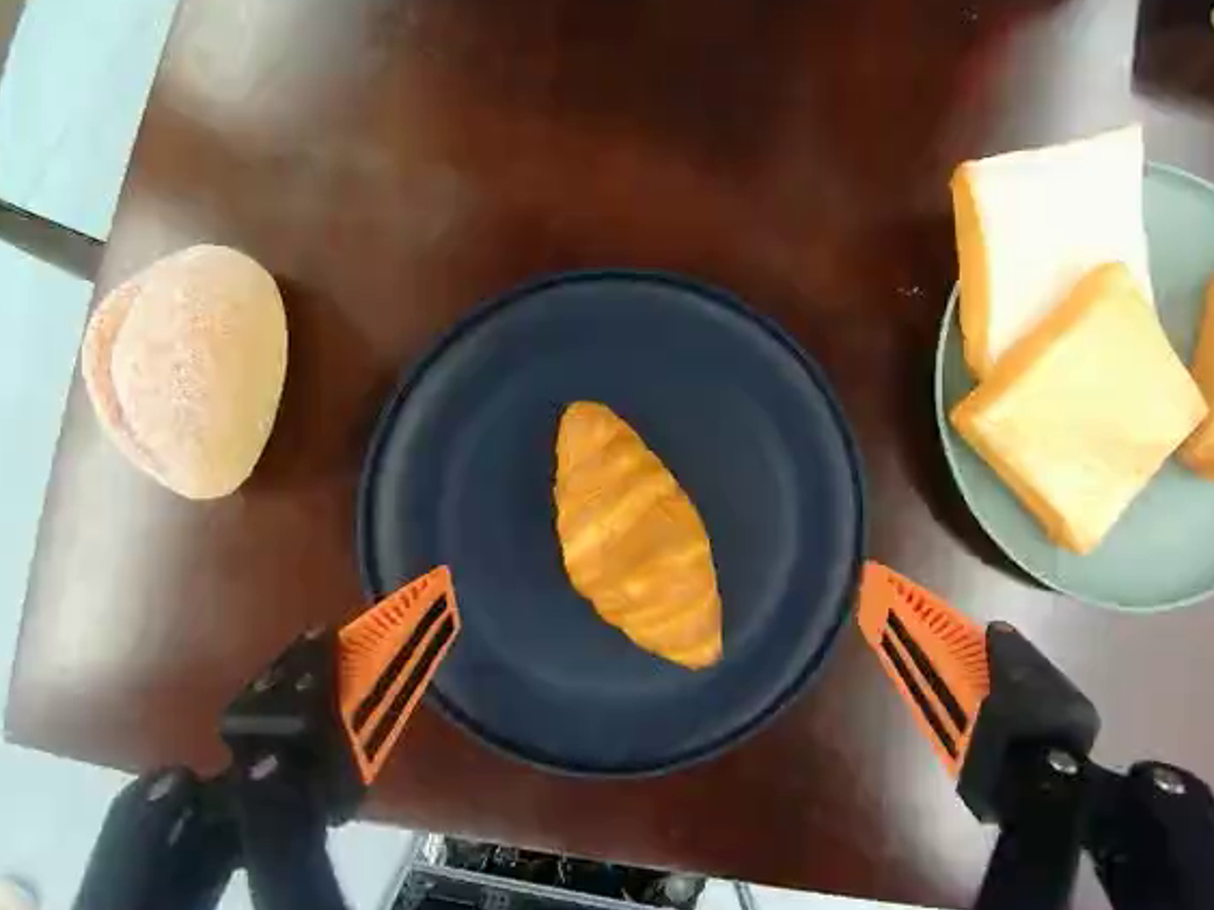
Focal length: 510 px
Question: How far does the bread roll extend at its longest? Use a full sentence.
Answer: Along its longest axis, the bread roll measures 4.1 inches.

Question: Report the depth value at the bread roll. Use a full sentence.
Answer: From the viewpoint of this photo, the bread roll is 8.2 inches away.

